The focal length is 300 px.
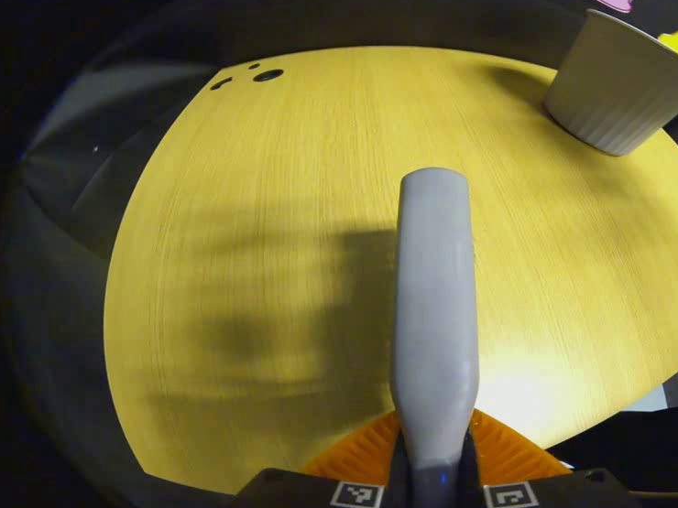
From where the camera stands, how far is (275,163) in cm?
24.0

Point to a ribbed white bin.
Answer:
[625, 91]

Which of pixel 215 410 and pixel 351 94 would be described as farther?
pixel 351 94

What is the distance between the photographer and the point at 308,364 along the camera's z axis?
167 millimetres

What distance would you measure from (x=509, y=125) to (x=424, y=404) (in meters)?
0.304

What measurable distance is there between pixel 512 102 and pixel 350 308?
0.321 metres

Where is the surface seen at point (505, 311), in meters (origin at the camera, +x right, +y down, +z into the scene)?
(0.106, 0.042, 0.164)

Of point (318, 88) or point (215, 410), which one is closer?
point (215, 410)

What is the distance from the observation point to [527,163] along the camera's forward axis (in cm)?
21.8

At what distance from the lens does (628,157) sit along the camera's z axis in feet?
0.720

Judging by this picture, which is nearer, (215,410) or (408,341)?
(408,341)

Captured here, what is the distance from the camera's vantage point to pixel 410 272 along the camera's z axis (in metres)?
0.105

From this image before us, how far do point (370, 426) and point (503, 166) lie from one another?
245mm

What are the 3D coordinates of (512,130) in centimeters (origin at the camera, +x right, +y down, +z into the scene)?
(16.4, -15.3, 23.9)

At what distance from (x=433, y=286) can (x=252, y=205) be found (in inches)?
6.76

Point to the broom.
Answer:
(435, 310)

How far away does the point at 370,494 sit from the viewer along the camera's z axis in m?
0.056

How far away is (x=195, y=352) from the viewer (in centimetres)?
18.1

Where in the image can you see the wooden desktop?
[263,246]

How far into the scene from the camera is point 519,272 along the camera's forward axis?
174mm
